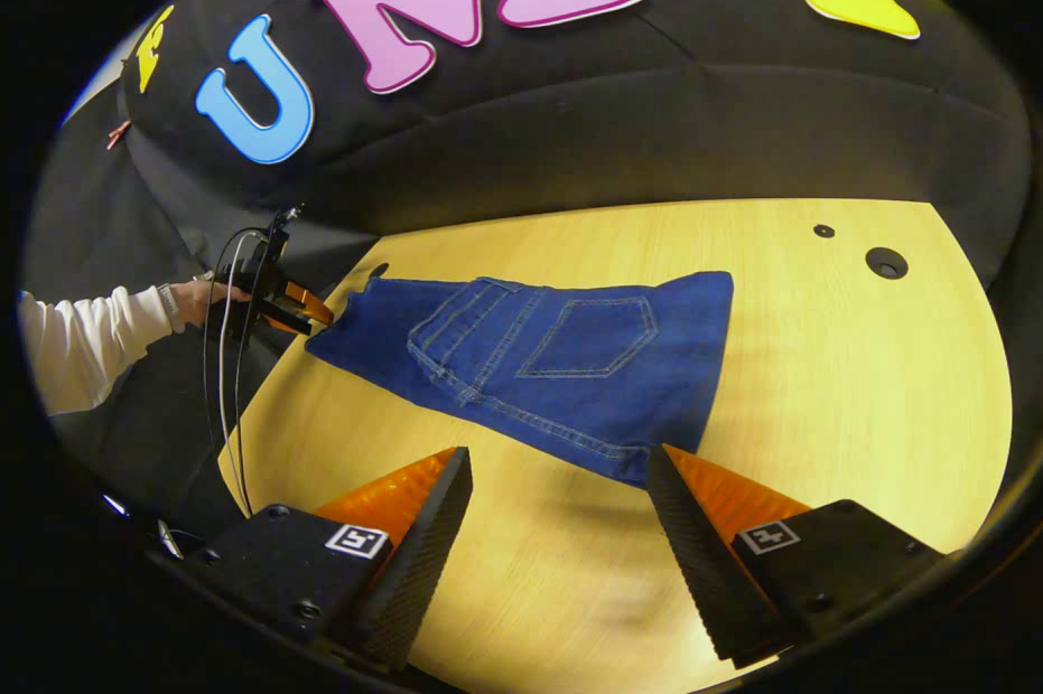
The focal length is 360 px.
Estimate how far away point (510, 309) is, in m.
0.41
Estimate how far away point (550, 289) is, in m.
0.42
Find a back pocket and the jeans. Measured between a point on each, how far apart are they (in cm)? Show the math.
Back pocket: pixel (604, 328), depth ≈ 34.7 cm
Jeans: pixel (578, 367), depth ≈ 32.4 cm
Difference in the image plane ≈ 4.7 cm
Depth difference = 34.7 - 32.4 = 2.3 cm
Total distance = sqrt(difference in the image plane^2 + depth difference^2) = sqrt(4.7^2 + 2.3^2) = 5.2 cm
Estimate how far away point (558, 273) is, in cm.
47.3
